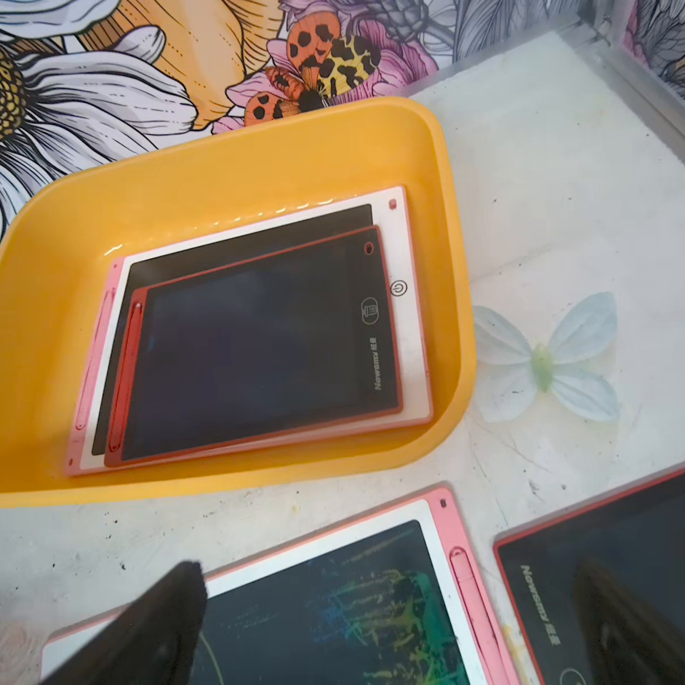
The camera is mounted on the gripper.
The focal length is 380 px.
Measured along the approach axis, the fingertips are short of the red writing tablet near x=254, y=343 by 20.8 cm.
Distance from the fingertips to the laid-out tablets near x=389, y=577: 15.6 cm.
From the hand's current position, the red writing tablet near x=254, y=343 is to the left.
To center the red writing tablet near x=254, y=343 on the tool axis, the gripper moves 10.7 cm to the left and 3.6 cm down.
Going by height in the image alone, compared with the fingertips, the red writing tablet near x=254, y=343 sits higher.
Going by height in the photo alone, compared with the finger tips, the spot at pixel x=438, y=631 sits lower.
